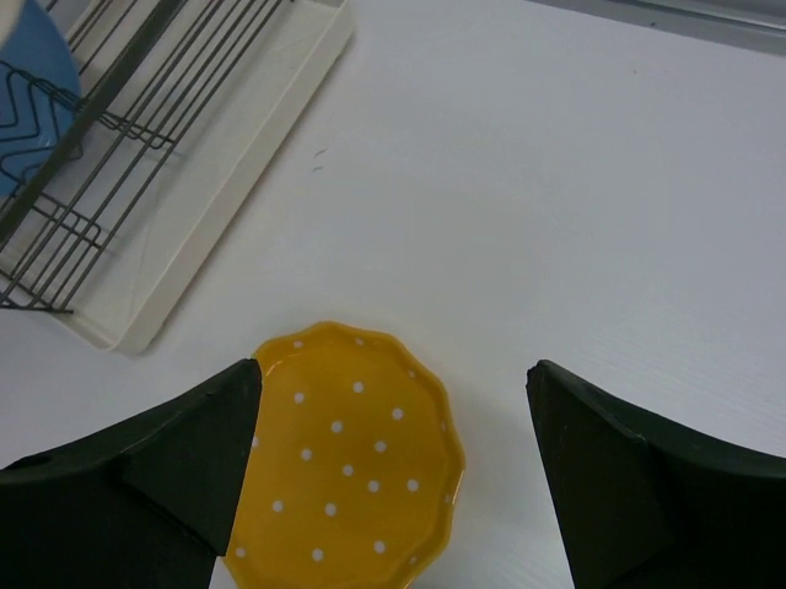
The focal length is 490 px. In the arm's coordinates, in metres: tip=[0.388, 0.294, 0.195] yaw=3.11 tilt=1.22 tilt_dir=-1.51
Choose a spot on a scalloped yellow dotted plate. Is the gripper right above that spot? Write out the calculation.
Scalloped yellow dotted plate: at (356, 469)
Where the gripper would land: (466, 430)
Gap right in the picture ≈ -0.077 m
Gap up in the picture ≈ -0.025 m
Picture right, in the arm's axes = (cos(yaw), sin(yaw)) = (cos(3.11), sin(3.11)) = (-1.000, 0.032)
Picture up, in the arm's axes = (-sin(yaw), cos(yaw)) = (-0.032, -1.000)
Move = gap right × picture right + gap up × picture up = -0.077 × (-1.000, 0.032) + (-0.025) × (-0.032, -1.000) = (0.078, 0.023) m
Goal = tip + move = (0.388, 0.294) + (0.078, 0.023) = (0.466, 0.317) m
Length of the move = √(0.078² + 0.023²) = 0.081 m
Lined up (within 0.02 m)? 0.081 ≥ 0.02, so no
